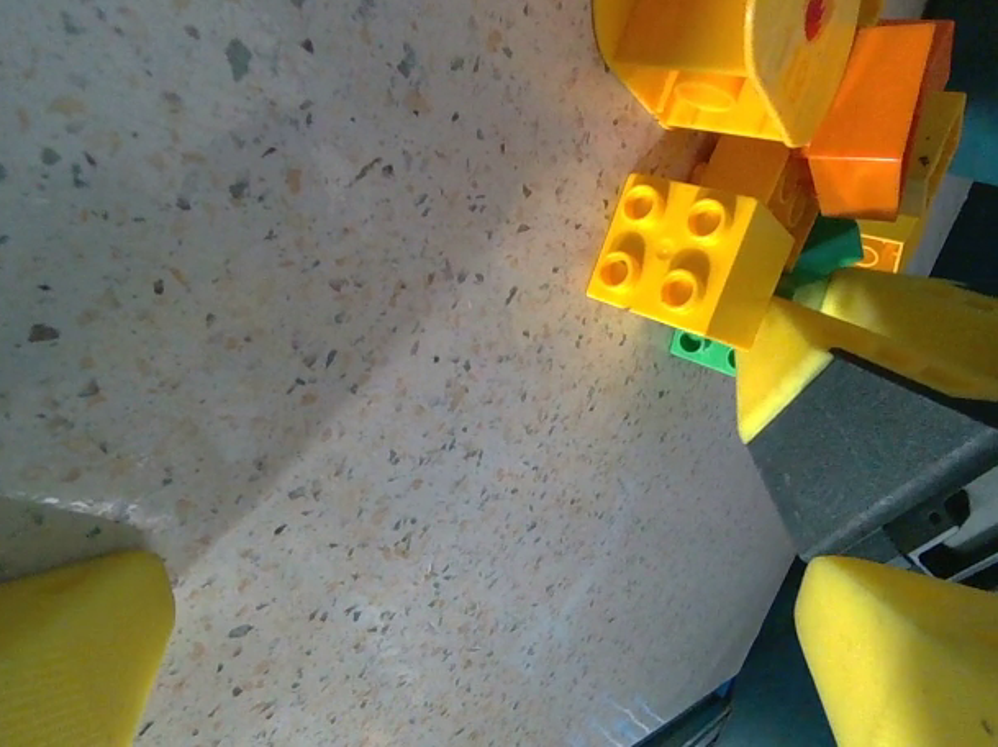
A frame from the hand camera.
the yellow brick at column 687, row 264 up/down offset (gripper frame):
0.026 m up
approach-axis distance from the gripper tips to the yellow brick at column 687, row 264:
0.069 m
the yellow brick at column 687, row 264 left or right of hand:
Right
